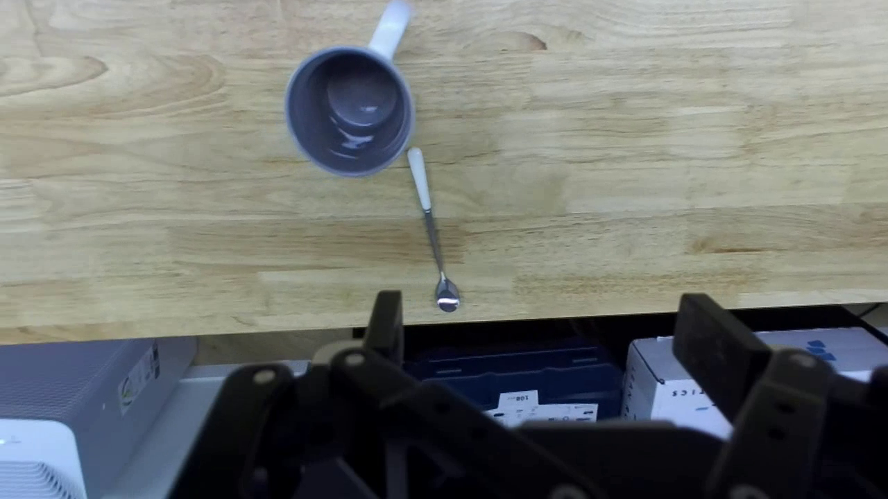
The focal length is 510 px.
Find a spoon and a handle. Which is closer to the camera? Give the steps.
Spoon: pixel (445, 292), depth ≈ 52.5 cm
Handle: pixel (417, 165), depth ≈ 46.9 cm
Comparison: 46.9 < 52.5
Answer: handle
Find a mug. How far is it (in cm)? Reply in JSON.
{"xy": [349, 111], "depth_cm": 44.7}
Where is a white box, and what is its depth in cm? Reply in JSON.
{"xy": [664, 396], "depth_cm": 80.1}
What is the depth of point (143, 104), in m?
0.438
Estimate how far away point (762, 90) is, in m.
0.474
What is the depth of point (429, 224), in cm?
49.9
